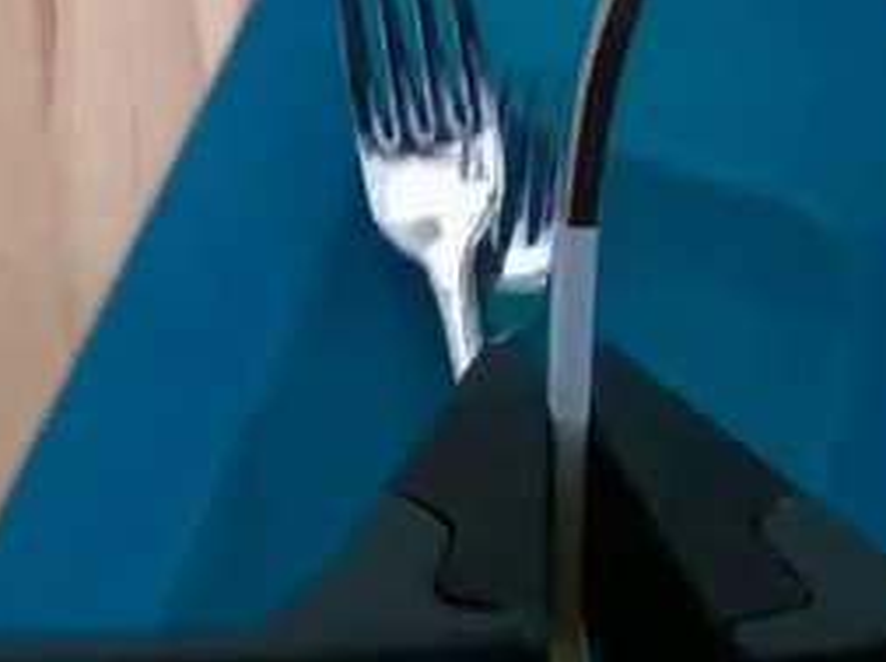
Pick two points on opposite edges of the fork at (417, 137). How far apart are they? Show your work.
Real span: about 2.6 cm
Edges: (355, 146), (497, 126)
Span in the image = sqrt((497 - 355)^2 + (146 - 126)^2) = 143 px
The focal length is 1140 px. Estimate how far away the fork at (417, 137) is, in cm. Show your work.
Depth = focal length * real span / span in the image = 1140 * 2.6 / 143 = 20.7 cm
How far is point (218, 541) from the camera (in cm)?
21.4
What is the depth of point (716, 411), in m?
0.222
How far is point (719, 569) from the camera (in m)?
0.065
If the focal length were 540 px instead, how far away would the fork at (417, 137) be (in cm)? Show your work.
Depth = focal length * real span / span in the image = 540 * 2.6 / 143 = 9.8 cm
